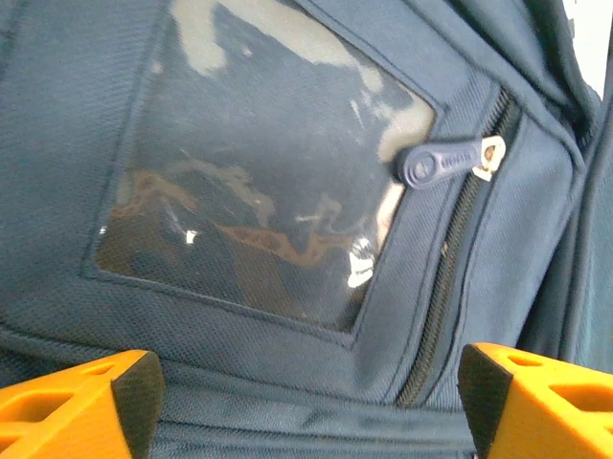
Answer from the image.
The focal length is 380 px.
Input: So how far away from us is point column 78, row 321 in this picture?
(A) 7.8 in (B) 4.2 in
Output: B
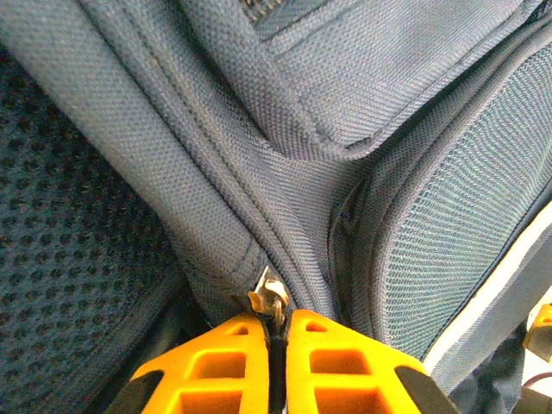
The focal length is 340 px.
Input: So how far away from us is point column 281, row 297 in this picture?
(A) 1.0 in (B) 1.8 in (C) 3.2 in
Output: C
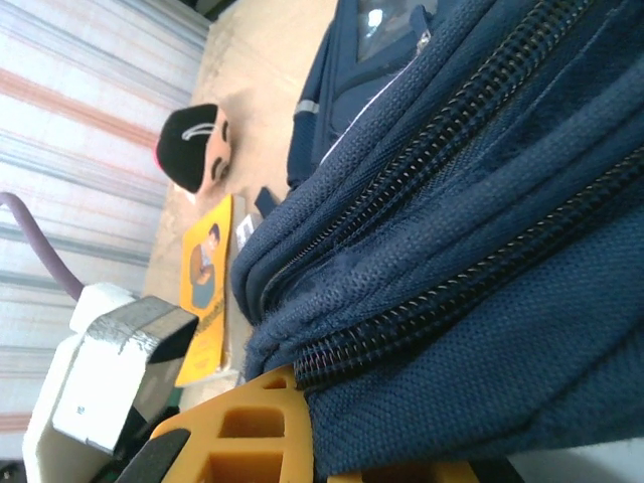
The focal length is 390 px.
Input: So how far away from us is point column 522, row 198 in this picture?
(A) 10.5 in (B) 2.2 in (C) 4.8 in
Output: B
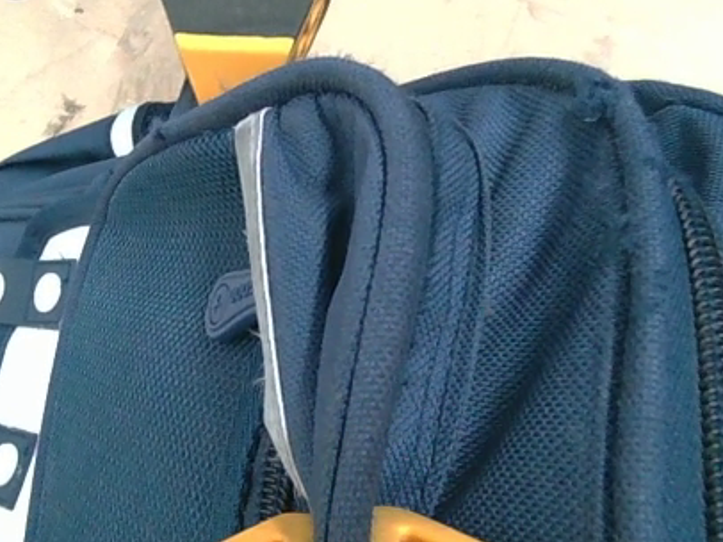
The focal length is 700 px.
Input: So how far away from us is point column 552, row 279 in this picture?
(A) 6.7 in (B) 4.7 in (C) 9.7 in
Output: B
